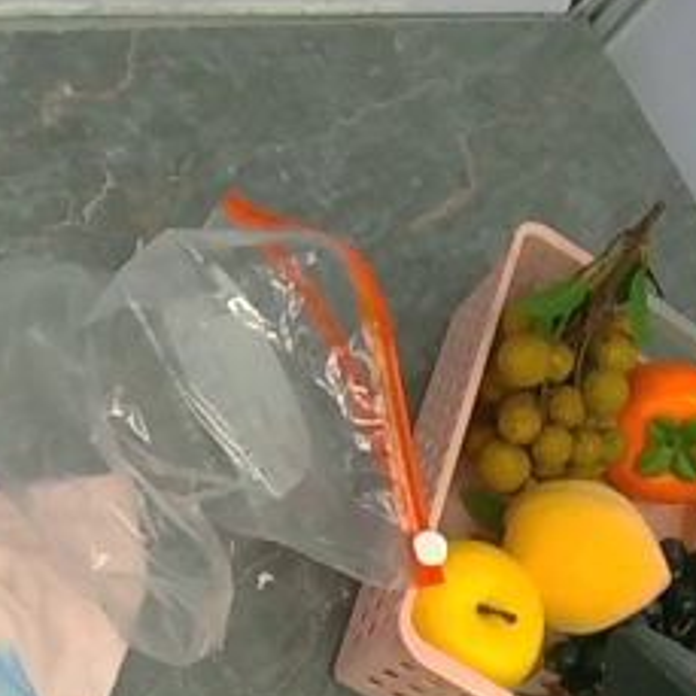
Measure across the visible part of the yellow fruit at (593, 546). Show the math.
Physical size ≈ 6.3 cm
Edges: (534, 580), (640, 520)
Size in pixels = √((640 − 534)² + (580 − 520)²) = 122 px
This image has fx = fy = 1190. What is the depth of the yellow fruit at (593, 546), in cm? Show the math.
Distance from the camera = focal length × physical size / size in pixels = 1190 × 6.3 / 122 = 61.5 cm
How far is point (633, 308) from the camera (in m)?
0.632
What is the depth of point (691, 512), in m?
0.734
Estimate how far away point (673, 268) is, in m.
0.863
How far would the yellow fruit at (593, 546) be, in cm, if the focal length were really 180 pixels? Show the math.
Distance from the camera = focal length × physical size / size in pixels = 180 × 6.3 / 122 = 9.3 cm
